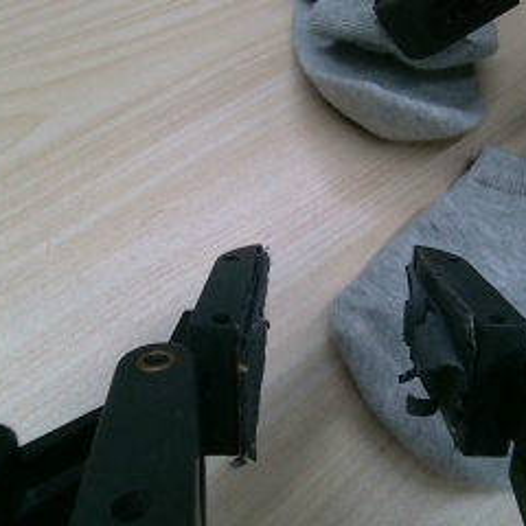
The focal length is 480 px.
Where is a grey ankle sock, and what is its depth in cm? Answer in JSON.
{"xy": [413, 99], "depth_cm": 16.8}
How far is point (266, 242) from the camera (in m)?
0.150
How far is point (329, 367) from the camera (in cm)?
13.1
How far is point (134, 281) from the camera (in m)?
0.138
